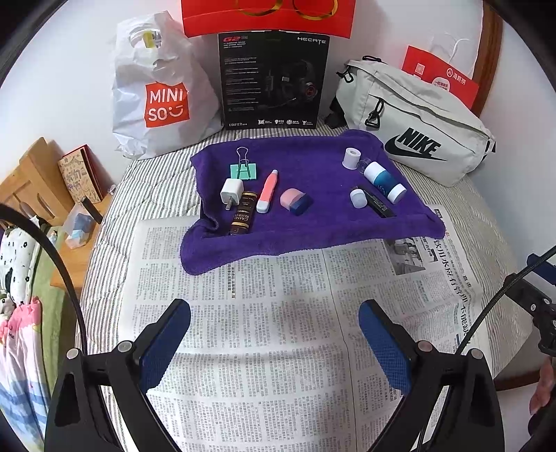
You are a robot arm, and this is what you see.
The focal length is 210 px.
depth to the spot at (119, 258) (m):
0.260
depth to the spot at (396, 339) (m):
0.072
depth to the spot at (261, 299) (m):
0.238
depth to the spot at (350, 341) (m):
0.207
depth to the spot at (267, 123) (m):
0.428
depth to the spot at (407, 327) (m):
0.210
